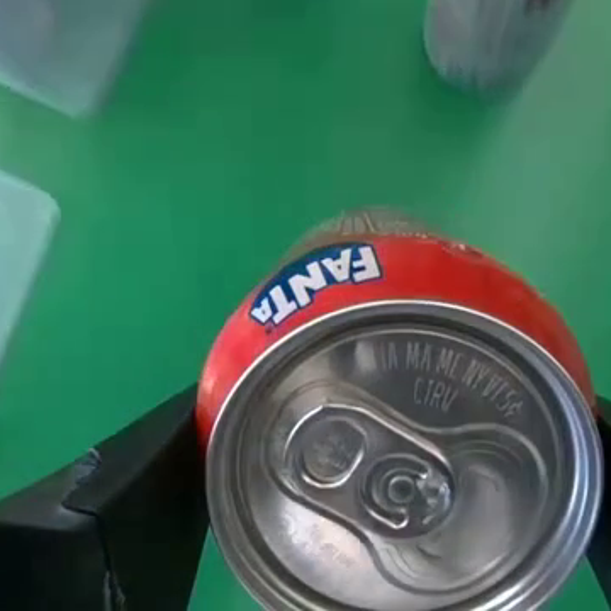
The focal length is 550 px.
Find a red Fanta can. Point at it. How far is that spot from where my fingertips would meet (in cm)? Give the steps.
Where the fingertips would meet: at (388, 407), depth ≈ 11.0 cm
Red Fanta can: at (399, 445), depth ≈ 7.5 cm
Ahead = object depth - fingertip depth = 7.5 - 11.0 = -3.5 cm
Right of the fingertips ≈ -0.2 cm
Down from the fingertips ≈ -0.1 cm
Total distance = √(ahead² + right² + down²) = √((-3.5)² + (-0.2)² + (-0.1)²) = 3.5 cm
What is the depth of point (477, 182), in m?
0.311
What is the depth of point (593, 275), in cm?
30.4
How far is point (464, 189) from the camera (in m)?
0.311
